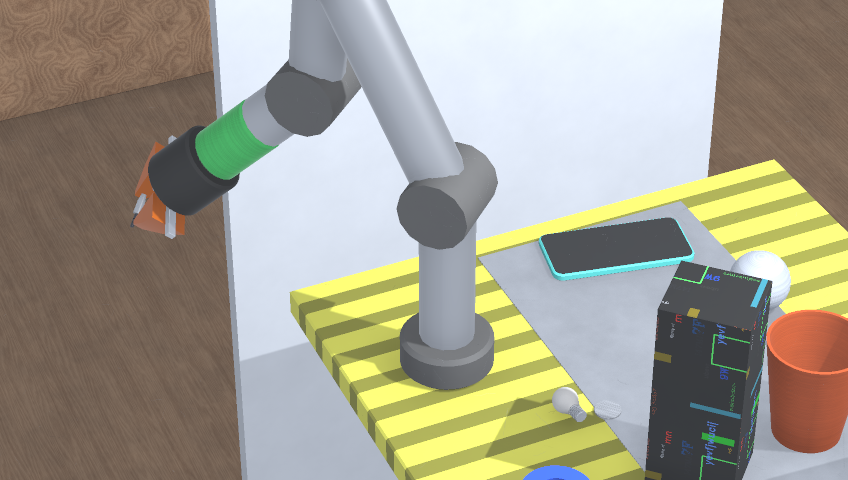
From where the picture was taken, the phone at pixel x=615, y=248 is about 2.20 meters away.
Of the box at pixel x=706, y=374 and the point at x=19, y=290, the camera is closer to the box at pixel x=706, y=374.
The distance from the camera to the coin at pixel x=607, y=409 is 2.02 meters.
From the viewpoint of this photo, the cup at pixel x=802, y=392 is 1.92 meters away.
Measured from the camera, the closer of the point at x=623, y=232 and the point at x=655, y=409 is the point at x=655, y=409.
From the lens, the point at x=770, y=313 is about 2.13 meters away.
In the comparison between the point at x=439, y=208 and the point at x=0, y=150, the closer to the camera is the point at x=439, y=208.
